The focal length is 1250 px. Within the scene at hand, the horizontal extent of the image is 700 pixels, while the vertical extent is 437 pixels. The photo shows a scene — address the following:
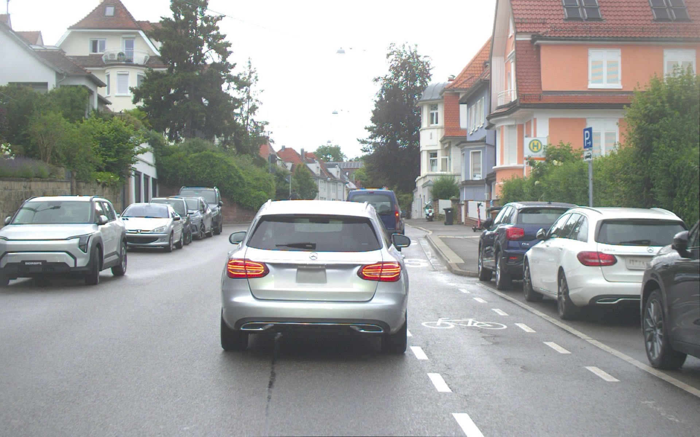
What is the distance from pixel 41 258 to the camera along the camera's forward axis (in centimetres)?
2151

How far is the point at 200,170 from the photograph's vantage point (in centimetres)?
6634

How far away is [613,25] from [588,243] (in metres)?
41.9

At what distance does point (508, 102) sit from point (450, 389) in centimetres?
5439

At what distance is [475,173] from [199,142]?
15.8 metres

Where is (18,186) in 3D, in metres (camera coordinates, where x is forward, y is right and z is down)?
(34.04, -8.97, -0.75)

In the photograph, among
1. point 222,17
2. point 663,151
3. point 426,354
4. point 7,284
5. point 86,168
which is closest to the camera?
point 426,354

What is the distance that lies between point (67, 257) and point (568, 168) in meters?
20.5

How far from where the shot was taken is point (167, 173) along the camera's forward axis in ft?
216

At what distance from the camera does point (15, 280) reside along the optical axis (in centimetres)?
2210

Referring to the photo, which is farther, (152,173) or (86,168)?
(152,173)

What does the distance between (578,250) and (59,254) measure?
9.75 meters

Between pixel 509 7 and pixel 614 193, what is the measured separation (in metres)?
33.8

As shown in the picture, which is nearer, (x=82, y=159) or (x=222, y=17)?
(x=82, y=159)

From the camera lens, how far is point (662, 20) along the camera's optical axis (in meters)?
56.2

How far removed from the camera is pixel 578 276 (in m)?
15.6

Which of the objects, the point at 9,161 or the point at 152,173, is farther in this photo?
the point at 152,173

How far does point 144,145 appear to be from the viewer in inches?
2096

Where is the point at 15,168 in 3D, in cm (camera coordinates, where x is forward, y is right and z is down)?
(3410, -906, -123)

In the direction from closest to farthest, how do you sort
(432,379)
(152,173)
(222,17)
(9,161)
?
1. (432,379)
2. (9,161)
3. (152,173)
4. (222,17)

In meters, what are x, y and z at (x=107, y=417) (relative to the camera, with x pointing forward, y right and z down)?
(8.60, -1.65, 1.40)

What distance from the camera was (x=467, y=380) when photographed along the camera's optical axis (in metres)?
10.4

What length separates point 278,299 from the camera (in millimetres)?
10800
